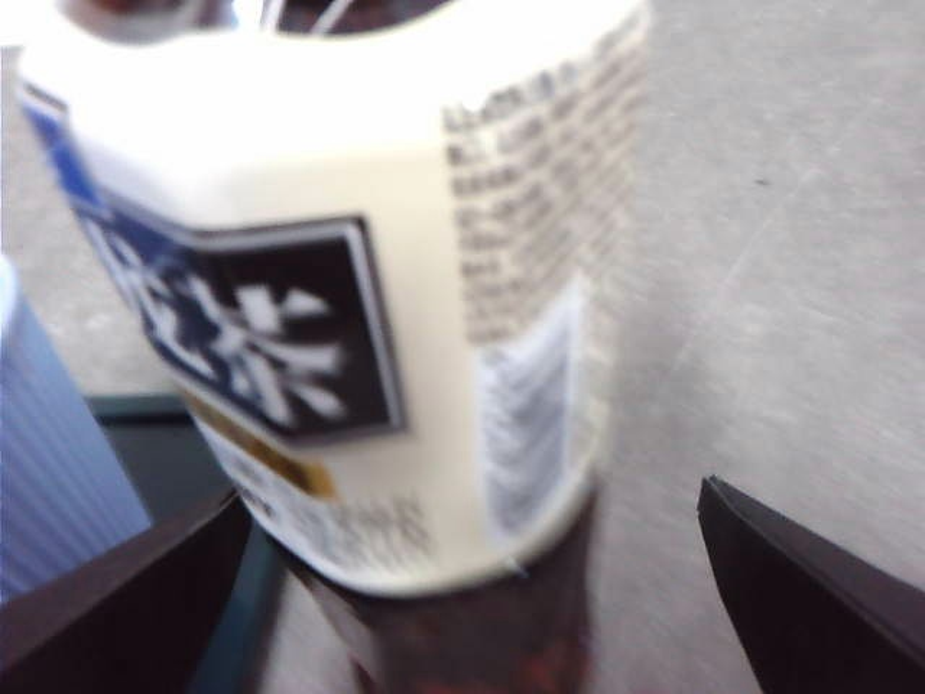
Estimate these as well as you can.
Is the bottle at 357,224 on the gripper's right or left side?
left
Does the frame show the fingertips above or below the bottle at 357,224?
below
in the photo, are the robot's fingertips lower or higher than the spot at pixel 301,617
higher
